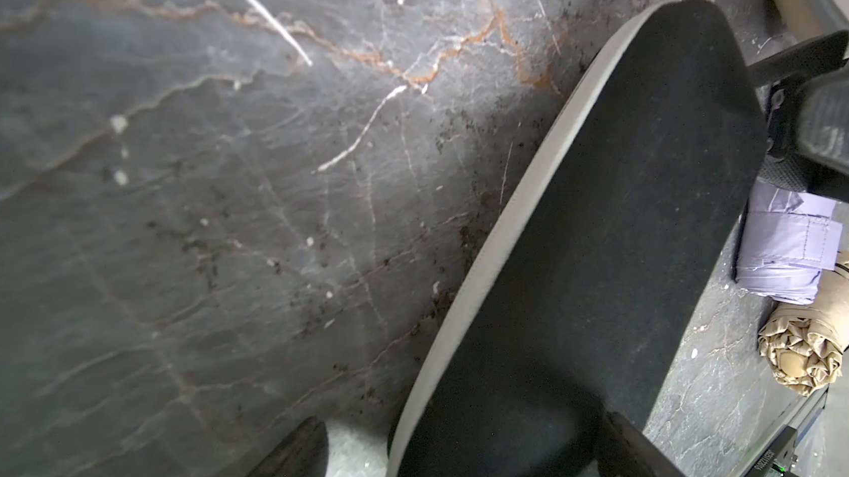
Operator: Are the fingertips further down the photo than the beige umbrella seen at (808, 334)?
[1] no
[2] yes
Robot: [2] yes
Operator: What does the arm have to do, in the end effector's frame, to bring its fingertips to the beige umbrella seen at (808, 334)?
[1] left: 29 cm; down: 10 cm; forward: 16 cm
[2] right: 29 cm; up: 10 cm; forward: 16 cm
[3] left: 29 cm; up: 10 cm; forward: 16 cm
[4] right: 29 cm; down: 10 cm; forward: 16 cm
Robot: [4] right: 29 cm; down: 10 cm; forward: 16 cm
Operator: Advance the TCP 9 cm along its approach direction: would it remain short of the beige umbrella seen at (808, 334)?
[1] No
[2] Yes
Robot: [2] Yes
